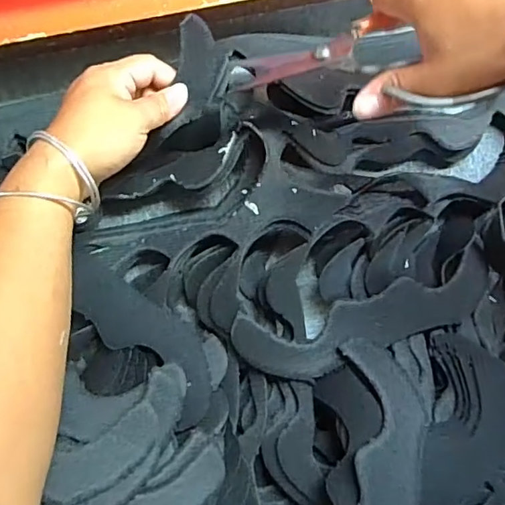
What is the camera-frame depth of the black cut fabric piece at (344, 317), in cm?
40.6
